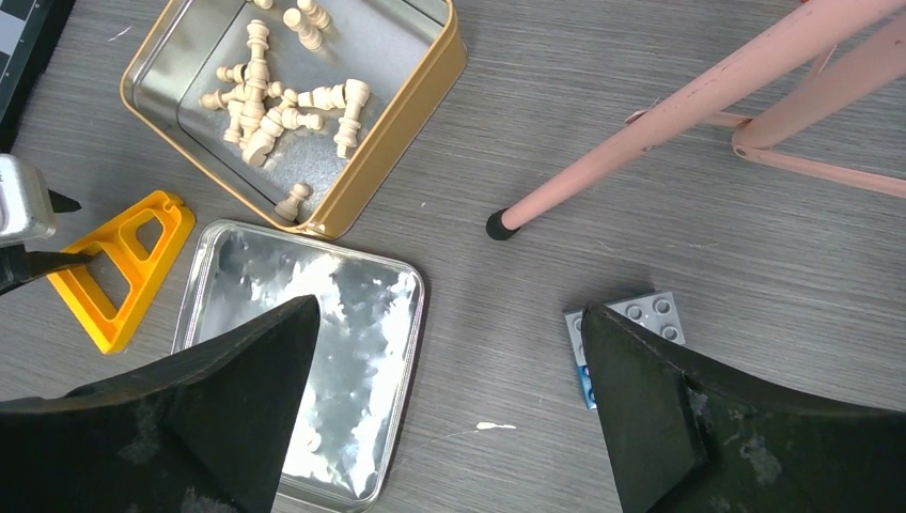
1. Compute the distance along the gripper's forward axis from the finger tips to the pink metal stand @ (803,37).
0.034 m
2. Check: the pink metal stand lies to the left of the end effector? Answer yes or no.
no
